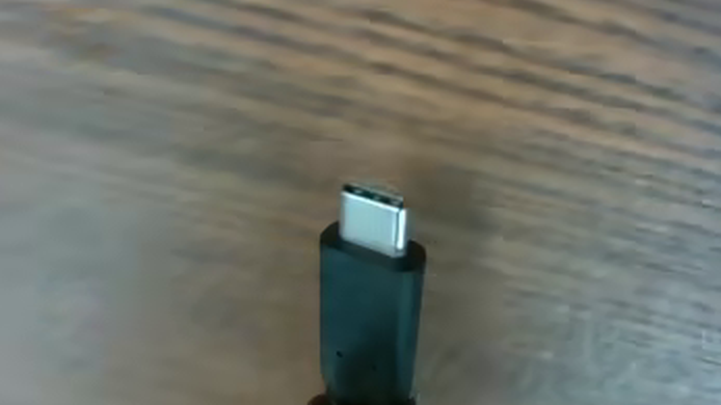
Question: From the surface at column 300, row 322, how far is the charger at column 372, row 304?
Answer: Roughly 2.1cm.

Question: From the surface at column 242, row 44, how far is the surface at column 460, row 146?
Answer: Roughly 3.0cm.

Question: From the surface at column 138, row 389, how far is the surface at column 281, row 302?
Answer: Roughly 3.0cm.

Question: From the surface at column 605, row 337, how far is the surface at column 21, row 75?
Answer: Roughly 8.6cm.

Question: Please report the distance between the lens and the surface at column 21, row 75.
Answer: Close to 8.4cm.

